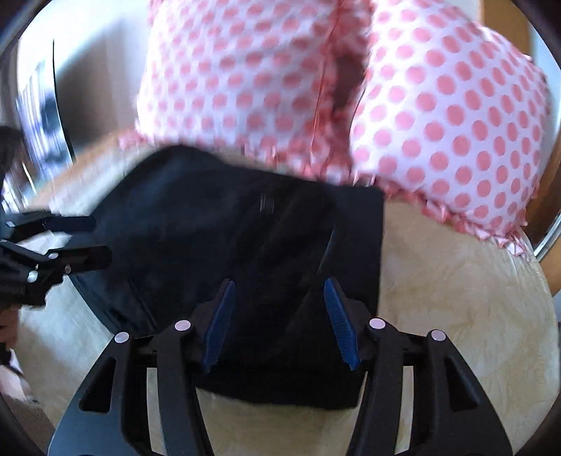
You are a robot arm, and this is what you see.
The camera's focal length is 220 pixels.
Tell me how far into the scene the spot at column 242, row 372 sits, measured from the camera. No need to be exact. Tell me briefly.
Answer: Somewhere near 11 centimetres.
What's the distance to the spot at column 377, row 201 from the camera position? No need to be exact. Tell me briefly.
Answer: 20 centimetres, roughly.
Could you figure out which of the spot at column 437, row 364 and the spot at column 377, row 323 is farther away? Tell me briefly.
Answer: My answer is the spot at column 377, row 323.
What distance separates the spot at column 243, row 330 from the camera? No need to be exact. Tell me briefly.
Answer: The spot at column 243, row 330 sits about 13 centimetres away.
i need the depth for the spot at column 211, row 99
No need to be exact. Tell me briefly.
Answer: About 30 centimetres.
